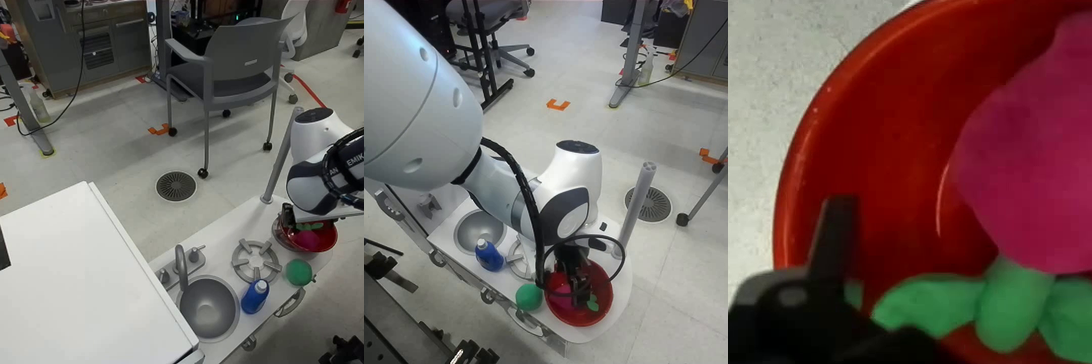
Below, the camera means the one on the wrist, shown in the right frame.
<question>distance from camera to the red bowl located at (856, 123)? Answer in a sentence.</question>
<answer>In camera coordinates, the red bowl located at (856, 123) has a depth of 22.5 centimeters.</answer>
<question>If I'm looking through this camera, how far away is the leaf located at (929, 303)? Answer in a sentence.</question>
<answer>The distance from the camera to the leaf located at (929, 303) comes out to 24.3 centimeters.</answer>
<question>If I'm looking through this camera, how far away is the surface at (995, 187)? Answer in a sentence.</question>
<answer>From where the picture was taken, the surface at (995, 187) is about 21.7 centimeters away.</answer>
